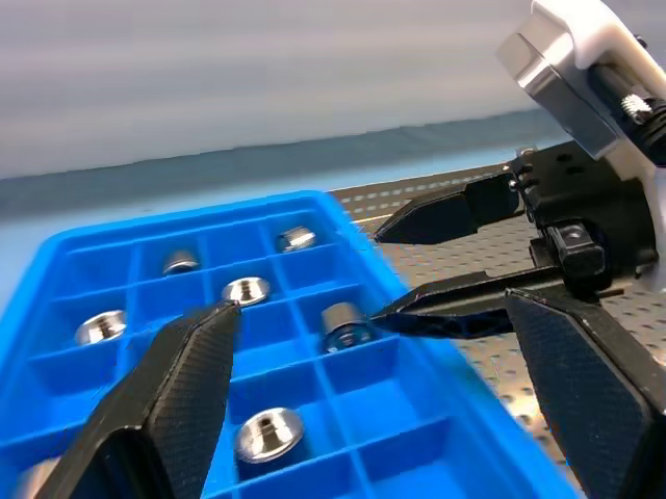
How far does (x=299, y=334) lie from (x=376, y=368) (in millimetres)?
57

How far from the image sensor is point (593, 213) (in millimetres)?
149

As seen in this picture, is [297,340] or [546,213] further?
[297,340]

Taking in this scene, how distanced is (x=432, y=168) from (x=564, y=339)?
521mm

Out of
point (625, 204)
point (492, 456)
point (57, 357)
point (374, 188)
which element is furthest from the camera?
point (374, 188)

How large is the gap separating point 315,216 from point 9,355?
9.08 inches

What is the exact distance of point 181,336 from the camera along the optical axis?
0.08 m

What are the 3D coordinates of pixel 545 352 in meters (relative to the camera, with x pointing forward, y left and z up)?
(0.086, -0.044, -0.021)

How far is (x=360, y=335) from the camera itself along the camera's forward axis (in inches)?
10.20

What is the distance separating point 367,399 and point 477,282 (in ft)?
0.39

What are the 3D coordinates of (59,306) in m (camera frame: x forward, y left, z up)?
(0.270, 0.183, -0.035)

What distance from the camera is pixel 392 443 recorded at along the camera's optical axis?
19.5 cm

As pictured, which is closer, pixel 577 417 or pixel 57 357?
pixel 577 417

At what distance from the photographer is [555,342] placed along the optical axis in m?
0.08

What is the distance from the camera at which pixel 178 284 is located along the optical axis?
0.960 feet

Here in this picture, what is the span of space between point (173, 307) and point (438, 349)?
0.625 feet

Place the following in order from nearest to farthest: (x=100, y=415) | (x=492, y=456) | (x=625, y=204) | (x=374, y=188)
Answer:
(x=100, y=415) < (x=625, y=204) < (x=492, y=456) < (x=374, y=188)

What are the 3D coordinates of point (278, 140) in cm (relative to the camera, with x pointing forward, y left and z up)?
(64.8, 8.9, 17.7)

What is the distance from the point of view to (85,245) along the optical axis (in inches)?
12.60

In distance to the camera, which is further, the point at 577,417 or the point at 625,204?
the point at 625,204

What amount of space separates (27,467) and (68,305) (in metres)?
0.11

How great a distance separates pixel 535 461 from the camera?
0.16m

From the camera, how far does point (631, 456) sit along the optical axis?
61 millimetres
